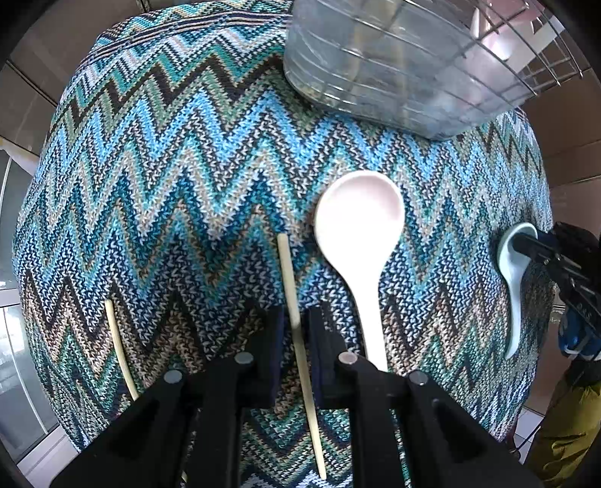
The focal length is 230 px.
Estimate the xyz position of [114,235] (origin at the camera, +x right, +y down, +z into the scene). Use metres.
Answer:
(-0.114, -0.007, 0.110)

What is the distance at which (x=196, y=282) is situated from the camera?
11.8 cm

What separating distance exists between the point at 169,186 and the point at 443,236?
0.184m

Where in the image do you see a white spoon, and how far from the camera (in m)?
[359,224], 0.117 m

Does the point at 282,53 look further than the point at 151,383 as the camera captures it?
Yes

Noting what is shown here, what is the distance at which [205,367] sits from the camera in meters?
0.116

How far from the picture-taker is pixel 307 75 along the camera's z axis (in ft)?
0.360

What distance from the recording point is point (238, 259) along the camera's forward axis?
12.3cm

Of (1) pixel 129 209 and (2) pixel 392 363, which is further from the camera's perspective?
(2) pixel 392 363

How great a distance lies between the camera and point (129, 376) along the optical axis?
0.341ft

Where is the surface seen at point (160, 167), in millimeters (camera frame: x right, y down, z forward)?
(-84, -47, 117)

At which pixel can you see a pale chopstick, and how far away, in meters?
(288, 270), 0.125 meters

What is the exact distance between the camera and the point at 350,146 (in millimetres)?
136

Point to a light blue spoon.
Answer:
(517,296)

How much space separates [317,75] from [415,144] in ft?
0.287

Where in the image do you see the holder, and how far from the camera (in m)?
[395,73], 0.084 m

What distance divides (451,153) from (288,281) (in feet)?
0.536

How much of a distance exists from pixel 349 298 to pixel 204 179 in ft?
0.358

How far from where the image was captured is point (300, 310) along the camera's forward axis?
127mm

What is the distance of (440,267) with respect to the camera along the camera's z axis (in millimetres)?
144
